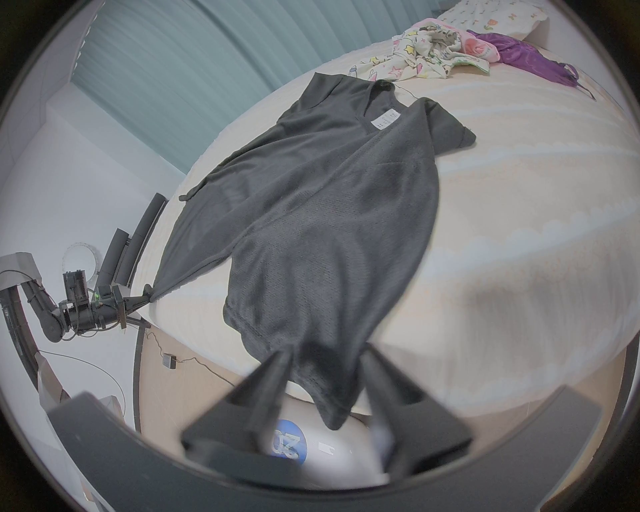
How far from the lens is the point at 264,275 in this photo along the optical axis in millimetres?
162

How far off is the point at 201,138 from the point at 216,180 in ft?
6.508

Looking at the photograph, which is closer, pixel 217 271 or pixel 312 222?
pixel 312 222

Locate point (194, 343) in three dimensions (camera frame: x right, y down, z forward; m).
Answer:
(-0.163, 0.114, 0.179)

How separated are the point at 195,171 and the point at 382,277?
1091mm

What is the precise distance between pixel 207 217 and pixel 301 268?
238mm

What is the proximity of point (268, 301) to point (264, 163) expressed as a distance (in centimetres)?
21.6

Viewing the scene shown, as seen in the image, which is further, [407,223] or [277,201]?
[277,201]

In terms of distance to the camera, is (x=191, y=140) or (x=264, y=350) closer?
(x=264, y=350)

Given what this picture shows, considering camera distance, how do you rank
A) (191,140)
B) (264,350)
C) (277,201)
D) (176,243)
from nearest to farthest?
(264,350) → (277,201) → (176,243) → (191,140)

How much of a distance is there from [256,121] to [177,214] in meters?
0.441

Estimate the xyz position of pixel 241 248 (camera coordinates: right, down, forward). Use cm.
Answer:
(-8.9, -0.8, 18.7)

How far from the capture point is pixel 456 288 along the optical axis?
0.248 ft

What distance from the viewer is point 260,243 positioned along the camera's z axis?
17.5 cm

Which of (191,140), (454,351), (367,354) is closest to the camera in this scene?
(454,351)

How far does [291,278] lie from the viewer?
150mm

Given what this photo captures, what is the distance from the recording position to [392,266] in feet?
0.363

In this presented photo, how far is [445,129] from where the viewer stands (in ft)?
0.346

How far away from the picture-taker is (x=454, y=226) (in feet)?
0.283

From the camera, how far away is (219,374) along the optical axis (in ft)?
2.212

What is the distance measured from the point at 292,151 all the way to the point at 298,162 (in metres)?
0.039

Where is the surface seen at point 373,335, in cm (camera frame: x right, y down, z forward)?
(3.6, 5.3, 10.6)

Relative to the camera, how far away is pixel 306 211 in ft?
0.533
